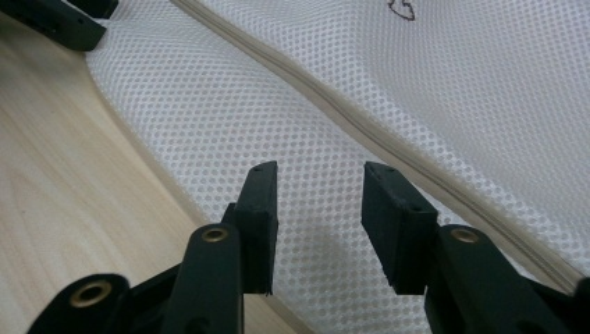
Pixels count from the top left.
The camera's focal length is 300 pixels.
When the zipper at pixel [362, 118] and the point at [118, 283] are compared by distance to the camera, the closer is the point at [118, 283].
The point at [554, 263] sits 13 cm from the camera.
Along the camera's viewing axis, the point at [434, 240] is 7 cm out.
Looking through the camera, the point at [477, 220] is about 14 cm away.
